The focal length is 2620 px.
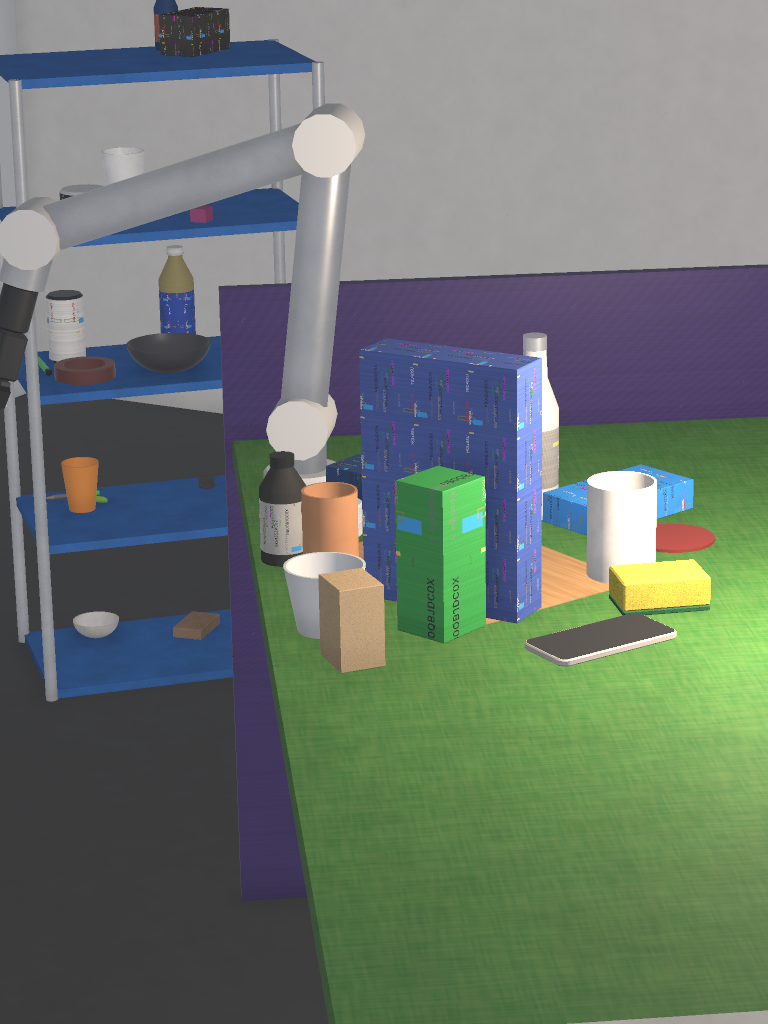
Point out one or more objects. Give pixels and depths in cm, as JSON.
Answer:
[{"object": "box", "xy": [459, 433], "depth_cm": 290.6}]

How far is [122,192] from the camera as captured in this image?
3.32 meters

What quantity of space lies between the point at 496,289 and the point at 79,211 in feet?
2.04

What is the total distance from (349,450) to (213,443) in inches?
102.19

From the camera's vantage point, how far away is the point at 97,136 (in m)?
6.37

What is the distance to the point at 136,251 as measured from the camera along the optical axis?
21.028 feet

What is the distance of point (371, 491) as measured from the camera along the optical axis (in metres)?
2.99

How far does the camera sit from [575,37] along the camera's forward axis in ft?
18.68

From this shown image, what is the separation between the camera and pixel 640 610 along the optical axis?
116.38 inches

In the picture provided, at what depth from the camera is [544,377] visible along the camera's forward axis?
3.26 m

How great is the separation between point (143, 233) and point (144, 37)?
1.90m

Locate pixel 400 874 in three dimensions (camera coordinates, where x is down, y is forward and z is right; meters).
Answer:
(0.322, 2.333, 0.015)

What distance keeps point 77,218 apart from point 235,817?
46.94 inches

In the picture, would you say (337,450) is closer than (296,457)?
No

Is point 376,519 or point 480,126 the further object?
point 480,126

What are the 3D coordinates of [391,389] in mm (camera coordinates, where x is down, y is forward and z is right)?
(-137, 2935, 8)

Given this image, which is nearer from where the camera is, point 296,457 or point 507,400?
point 507,400

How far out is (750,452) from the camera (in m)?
3.56
